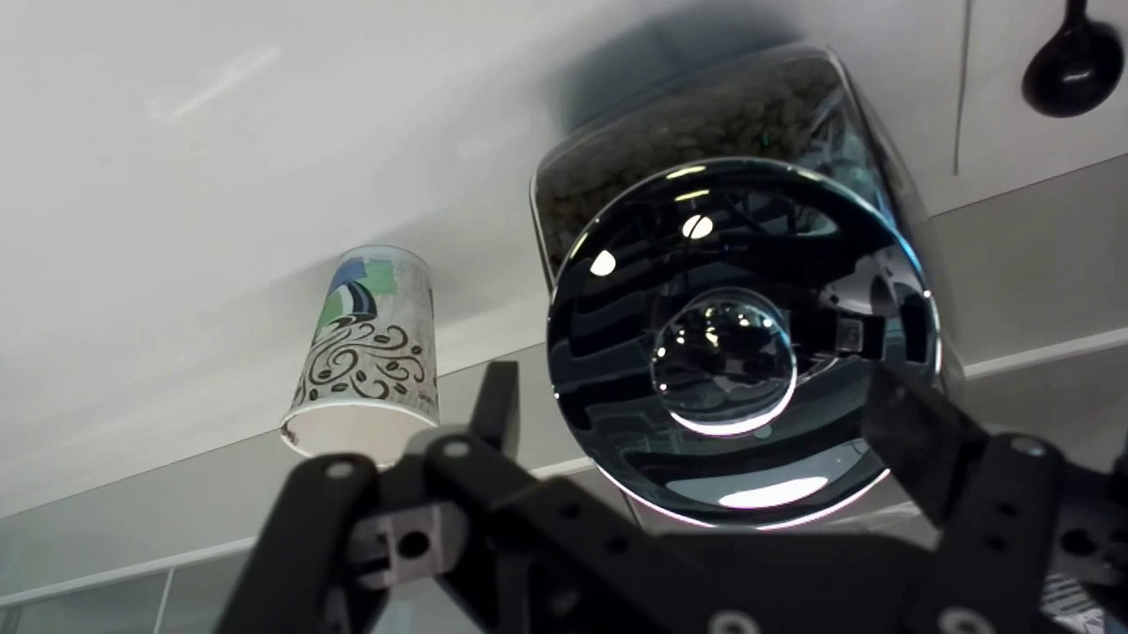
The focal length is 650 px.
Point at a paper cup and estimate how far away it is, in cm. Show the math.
Position in the image: (366, 397)
Edges: (313, 338), (436, 381)
Size in pixels = √((436 - 313)² + (381 - 338)²) = 130 px
Real size ≈ 7.2 cm
Distance = focal length × real size / size in pixels = 650 × 7.2 / 130 = 36.0 cm
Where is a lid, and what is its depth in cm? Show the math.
Position in the image: (742, 291)
Edges: (652, 506), (823, 177)
Size in pixels = √((823 - 652)² + (506 - 177)²) = 371 px
Real size ≈ 12.3 cm
Distance = focal length × real size / size in pixels = 650 × 12.3 / 371 = 21.5 cm
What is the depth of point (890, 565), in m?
0.088
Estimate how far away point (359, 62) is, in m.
0.289
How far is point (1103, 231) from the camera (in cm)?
35.7
